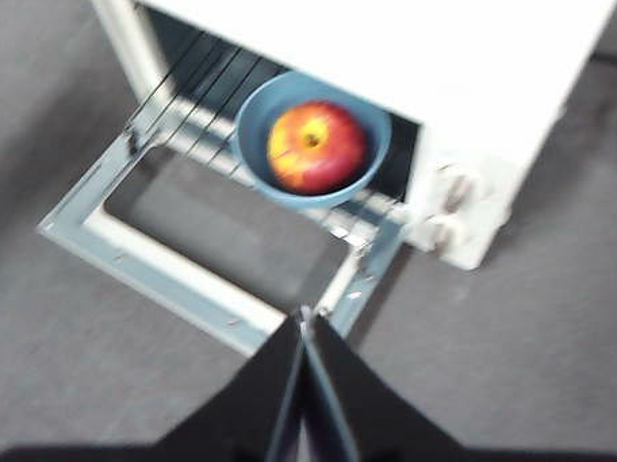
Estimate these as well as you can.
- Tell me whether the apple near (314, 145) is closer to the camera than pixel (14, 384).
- yep
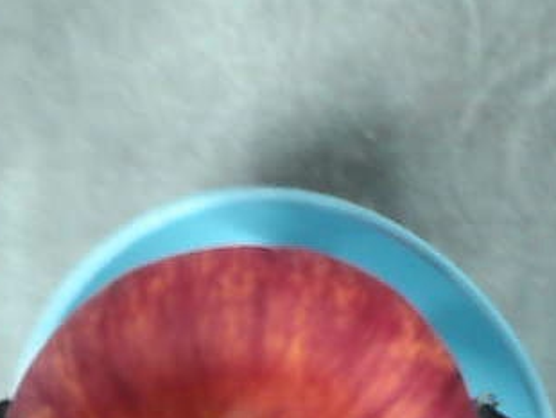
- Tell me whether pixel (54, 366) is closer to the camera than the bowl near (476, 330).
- yep
